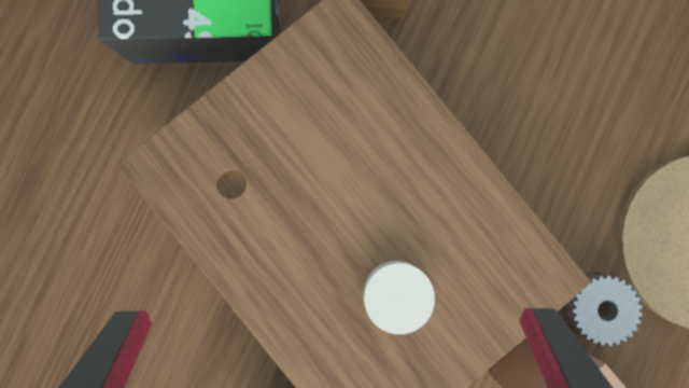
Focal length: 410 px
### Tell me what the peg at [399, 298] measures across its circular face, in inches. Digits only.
1

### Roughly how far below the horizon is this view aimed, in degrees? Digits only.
88

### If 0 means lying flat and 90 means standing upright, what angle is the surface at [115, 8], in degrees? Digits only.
0

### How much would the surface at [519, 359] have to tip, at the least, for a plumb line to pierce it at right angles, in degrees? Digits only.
90

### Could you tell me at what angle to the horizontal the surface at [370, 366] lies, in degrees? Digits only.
0

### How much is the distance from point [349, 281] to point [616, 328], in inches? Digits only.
5

